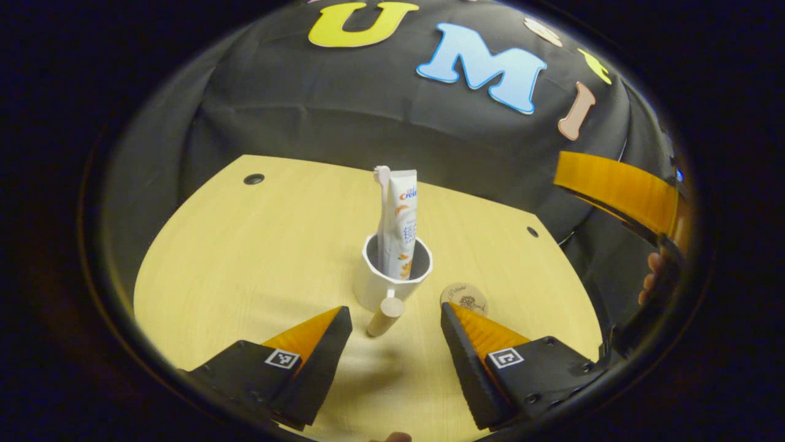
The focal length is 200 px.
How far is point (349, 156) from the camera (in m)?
0.57
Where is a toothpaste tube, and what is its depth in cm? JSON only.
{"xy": [402, 194], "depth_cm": 18.5}
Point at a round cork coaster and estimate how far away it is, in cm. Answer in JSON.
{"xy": [462, 293], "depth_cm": 32.4}
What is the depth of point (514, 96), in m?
0.39
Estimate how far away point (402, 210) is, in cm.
19.2
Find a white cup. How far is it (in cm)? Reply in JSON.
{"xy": [371, 284], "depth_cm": 21.5}
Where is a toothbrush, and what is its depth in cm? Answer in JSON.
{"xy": [380, 170], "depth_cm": 18.7}
